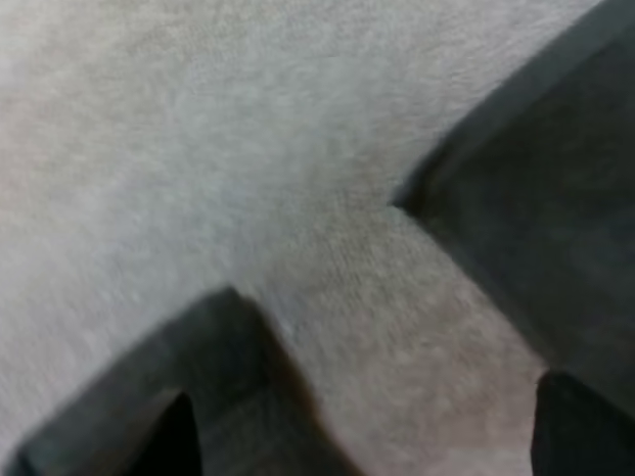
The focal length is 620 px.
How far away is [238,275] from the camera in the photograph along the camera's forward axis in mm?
275

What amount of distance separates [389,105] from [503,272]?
79 mm

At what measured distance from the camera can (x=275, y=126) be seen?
269 mm

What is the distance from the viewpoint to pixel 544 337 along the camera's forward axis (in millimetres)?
223

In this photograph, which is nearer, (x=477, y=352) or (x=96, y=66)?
(x=477, y=352)

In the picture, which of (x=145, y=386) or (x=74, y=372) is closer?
(x=145, y=386)

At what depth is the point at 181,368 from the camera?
0.811ft

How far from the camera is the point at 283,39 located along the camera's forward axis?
0.267 meters

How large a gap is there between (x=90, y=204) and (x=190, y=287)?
70 millimetres

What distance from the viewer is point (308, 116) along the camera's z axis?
263 mm

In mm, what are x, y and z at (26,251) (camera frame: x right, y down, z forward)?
(-149, 7, 326)

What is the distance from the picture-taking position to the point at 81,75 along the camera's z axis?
1.026 feet

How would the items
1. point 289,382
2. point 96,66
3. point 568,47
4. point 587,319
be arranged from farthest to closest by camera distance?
point 96,66 → point 289,382 → point 568,47 → point 587,319

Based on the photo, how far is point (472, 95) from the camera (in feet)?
0.770

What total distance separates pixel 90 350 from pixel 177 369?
8.2 cm

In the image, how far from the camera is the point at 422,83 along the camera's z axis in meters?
0.243

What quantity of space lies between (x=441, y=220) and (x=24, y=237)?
21.6cm

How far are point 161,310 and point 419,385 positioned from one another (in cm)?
12.5

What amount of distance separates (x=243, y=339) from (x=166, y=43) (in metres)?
0.142

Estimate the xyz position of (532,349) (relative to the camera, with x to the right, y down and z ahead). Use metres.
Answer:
(0.079, 0.041, 0.227)

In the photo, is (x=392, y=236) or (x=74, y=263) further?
(x=74, y=263)

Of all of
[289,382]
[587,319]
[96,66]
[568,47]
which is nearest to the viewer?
[587,319]

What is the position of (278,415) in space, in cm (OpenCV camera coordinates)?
(-1.5, 7.0, 24.6)
